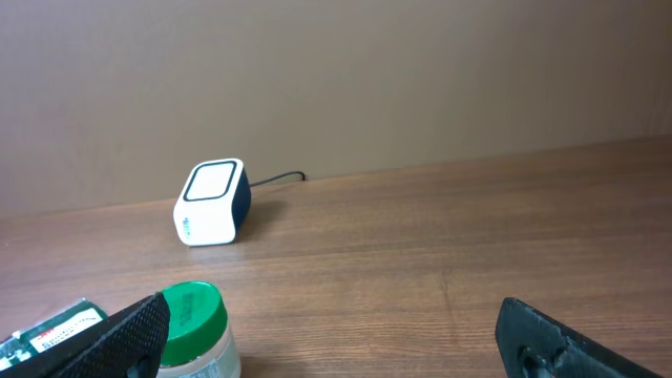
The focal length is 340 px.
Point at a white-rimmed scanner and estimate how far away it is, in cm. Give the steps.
Location: (211, 209)
Edge pixels: (176, 202), (250, 202)
Size in the image = 250 - 176 = 74 px
Real size ≈ 10.6 cm
Distance from the camera = focal length * real size / size in the image = 340 * 10.6 / 74 = 48.7 cm
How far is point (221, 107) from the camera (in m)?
0.60
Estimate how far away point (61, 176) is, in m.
0.68
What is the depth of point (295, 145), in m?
0.62
